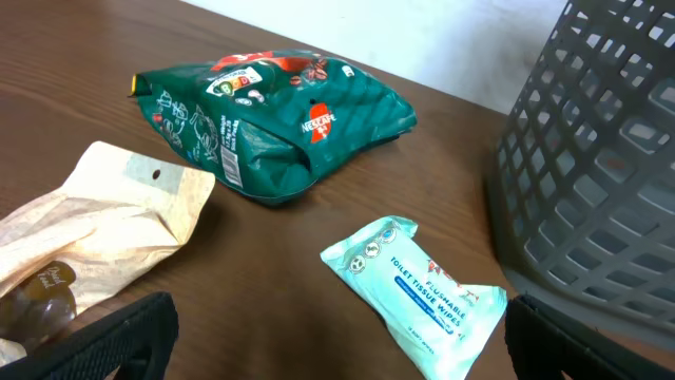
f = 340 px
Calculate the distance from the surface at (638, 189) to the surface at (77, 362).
Approx. 261 millimetres
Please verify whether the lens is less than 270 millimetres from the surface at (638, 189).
Yes
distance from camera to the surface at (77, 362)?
Approx. 62 millimetres
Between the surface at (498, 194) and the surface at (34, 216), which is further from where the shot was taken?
The surface at (498, 194)
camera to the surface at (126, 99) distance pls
Approx. 360 millimetres
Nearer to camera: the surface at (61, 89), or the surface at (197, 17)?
The surface at (61, 89)
